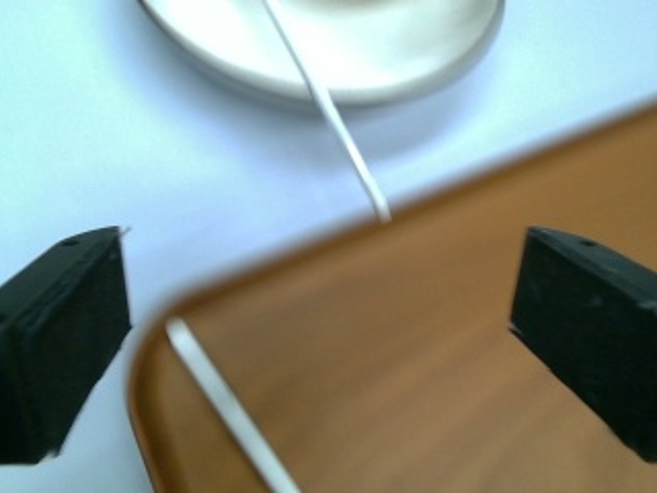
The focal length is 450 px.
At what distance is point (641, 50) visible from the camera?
0.891ft

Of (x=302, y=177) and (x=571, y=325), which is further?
(x=302, y=177)

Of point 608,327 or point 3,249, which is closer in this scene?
point 608,327

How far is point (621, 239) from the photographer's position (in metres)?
0.214

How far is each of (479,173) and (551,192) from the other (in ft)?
0.114

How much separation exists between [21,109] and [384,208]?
0.504ft

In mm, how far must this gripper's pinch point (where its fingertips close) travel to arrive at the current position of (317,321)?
61

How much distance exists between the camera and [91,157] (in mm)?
171

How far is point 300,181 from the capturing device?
190 millimetres

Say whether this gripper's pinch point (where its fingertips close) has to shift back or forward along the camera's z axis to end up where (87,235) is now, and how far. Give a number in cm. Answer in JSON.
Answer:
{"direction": "back", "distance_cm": 2.4}

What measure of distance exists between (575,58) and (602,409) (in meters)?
0.237

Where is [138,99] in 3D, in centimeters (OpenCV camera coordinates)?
(-8.2, -6.3, 18.6)

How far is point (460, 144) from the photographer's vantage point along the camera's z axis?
0.710 ft

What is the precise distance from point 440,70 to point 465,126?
36 mm

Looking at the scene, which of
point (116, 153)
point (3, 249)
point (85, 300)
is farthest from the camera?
point (116, 153)

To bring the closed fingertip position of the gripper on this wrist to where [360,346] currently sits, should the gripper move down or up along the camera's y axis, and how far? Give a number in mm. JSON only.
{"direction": "down", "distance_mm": 35}

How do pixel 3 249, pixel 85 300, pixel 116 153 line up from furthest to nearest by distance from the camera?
1. pixel 116 153
2. pixel 3 249
3. pixel 85 300

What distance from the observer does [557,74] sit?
0.815ft

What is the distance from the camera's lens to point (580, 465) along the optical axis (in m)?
0.172

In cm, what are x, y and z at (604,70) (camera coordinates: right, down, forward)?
(15.2, -9.7, 25.8)

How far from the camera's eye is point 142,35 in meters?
0.198

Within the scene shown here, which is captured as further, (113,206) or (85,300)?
(113,206)

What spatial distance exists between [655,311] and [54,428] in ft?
0.306

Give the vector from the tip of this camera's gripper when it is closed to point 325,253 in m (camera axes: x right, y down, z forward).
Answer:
(-0.002, 0.001, 0.063)

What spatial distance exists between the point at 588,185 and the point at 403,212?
99mm

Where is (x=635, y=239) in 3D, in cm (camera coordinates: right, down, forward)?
(14.0, -0.3, 21.6)

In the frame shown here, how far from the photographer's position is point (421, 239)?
0.190 metres
